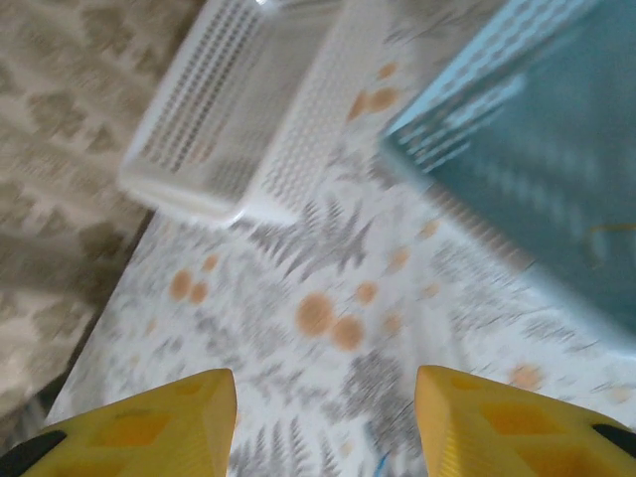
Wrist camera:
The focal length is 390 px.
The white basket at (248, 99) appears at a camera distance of 0.55 m.
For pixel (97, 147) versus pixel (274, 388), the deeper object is pixel (97, 147).
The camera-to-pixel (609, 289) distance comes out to 0.25 m.
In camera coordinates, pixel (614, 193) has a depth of 0.26 m.
